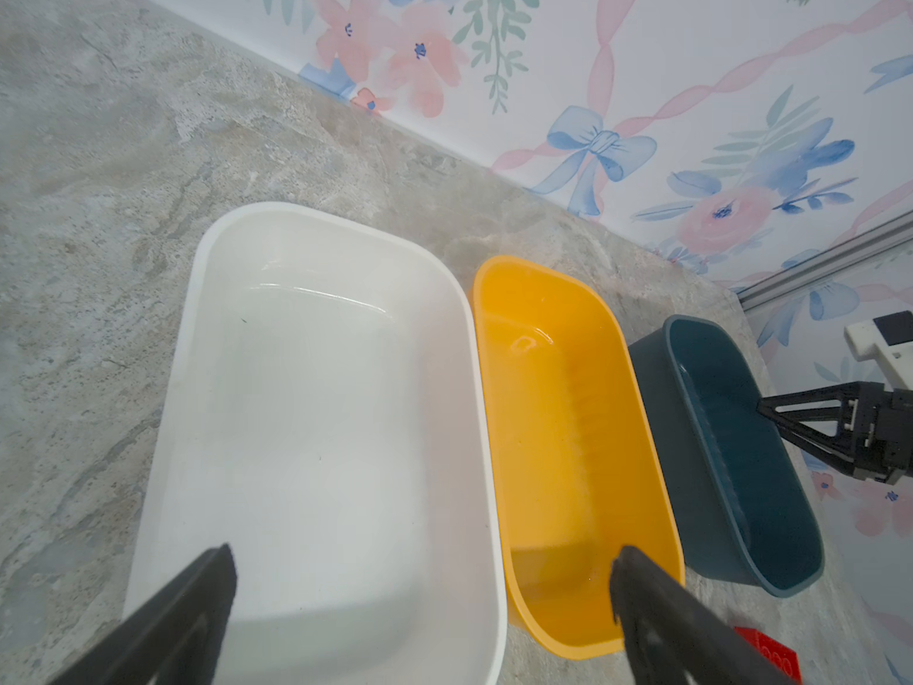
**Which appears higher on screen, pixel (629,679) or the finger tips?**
the finger tips

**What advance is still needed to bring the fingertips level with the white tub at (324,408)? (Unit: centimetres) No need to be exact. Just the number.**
15

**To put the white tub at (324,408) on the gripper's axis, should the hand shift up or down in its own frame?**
down

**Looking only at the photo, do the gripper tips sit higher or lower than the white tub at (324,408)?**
lower

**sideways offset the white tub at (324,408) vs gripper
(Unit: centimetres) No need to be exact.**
left: 6

